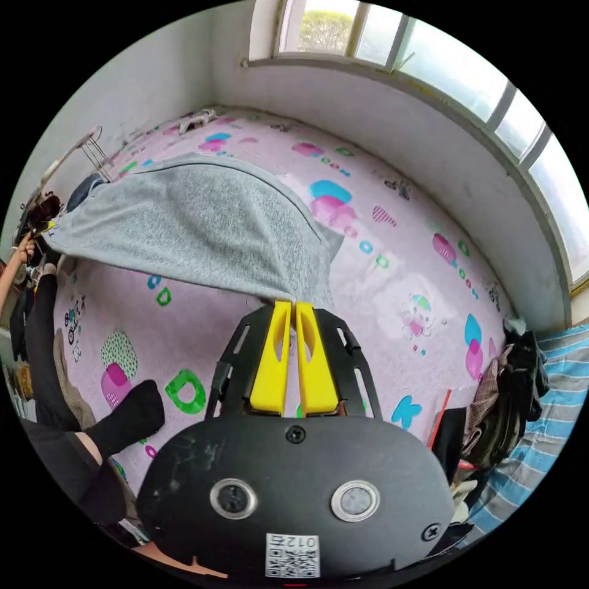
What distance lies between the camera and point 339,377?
68 millimetres

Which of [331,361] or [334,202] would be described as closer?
[331,361]

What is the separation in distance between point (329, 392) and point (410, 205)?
643 millimetres

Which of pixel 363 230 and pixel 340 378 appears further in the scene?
pixel 363 230

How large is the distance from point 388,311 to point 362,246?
0.493 ft

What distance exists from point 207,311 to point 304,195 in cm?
34.7

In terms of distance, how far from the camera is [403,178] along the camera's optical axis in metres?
0.510

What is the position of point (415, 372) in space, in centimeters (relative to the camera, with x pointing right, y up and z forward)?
(24.5, -14.5, 27.6)

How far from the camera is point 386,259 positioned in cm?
35.0

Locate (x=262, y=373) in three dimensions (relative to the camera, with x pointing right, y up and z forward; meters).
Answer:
(-0.013, -0.031, 0.069)

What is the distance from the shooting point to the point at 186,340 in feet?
0.808

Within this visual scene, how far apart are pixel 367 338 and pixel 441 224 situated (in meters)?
0.545

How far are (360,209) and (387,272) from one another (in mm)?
186

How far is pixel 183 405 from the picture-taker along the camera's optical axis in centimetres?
21.2

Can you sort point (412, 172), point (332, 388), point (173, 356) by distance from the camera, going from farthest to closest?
point (412, 172), point (173, 356), point (332, 388)

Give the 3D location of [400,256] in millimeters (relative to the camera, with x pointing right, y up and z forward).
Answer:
(256, 102, 360)

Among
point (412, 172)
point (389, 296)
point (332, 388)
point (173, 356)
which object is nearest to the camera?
point (332, 388)

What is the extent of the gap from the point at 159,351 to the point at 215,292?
5.65 inches

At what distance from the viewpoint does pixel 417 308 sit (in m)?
0.322

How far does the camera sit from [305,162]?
44.4cm

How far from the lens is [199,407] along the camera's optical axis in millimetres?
214

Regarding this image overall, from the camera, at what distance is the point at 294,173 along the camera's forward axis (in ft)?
1.362
